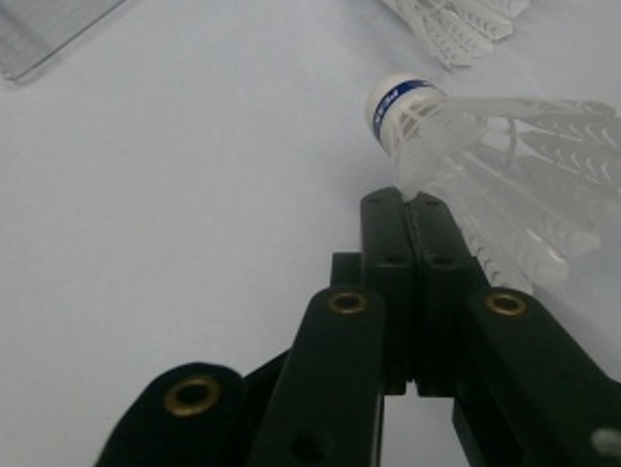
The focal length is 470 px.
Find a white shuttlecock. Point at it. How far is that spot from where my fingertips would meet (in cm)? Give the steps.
Where the fingertips would meet: pixel (399, 244), depth ≈ 11.2 cm
White shuttlecock: pixel (493, 163), depth ≈ 13.5 cm
Forward = object depth - fingertip depth = 13.5 - 11.2 = 2.3 cm
Right of the fingertips ≈ 2.9 cm
Down from the fingertips ≈ -2.2 cm
Straight-line distance = √(forward² + right² + down²) = √(2.3² + 2.9² + (-2.2)²) = 4.3 cm
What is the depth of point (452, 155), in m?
0.128
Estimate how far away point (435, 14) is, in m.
0.218
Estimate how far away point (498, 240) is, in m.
0.134
